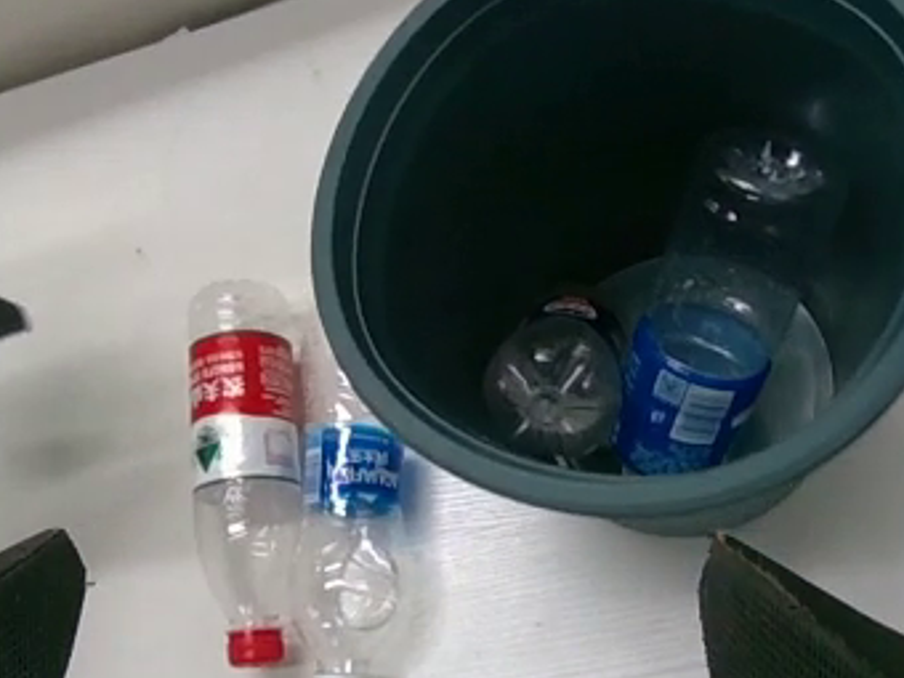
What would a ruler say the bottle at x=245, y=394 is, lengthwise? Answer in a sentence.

Tip to tip, the bottle at x=245, y=394 measures about 0.226 m.

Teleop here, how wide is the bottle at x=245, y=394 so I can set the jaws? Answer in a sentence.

The bottle at x=245, y=394 is roughly 0.059 m across.

